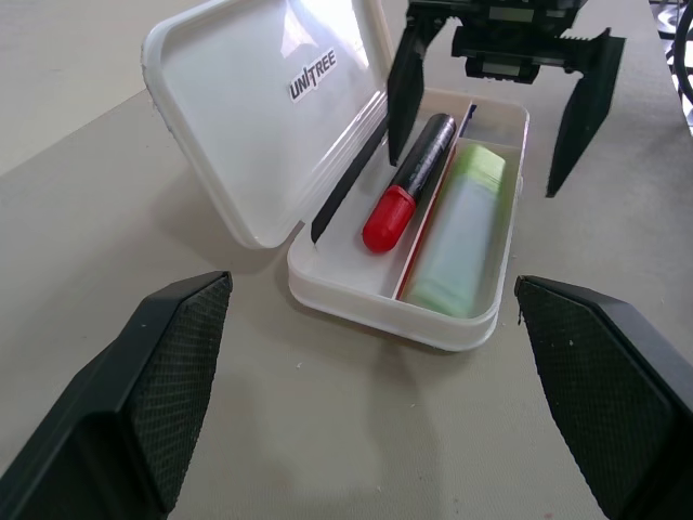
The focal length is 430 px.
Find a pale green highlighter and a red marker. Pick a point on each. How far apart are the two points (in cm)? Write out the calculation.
Pale green highlighter: at (444, 284), depth ≈ 15.3 cm
Red marker: at (395, 208), depth ≈ 17.8 cm
Gap across the image ≈ 3.4 cm
Depth gap = 17.8 − 15.3 = 2.5 cm
Distance = √(gap across the image² + depth gap²) = √(3.4² + 2.5²) = 4.2 cm
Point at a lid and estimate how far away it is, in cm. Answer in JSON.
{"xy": [306, 70], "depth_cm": 19.0}
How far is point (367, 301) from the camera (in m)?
0.140
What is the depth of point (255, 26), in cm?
15.9
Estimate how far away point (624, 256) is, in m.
0.173
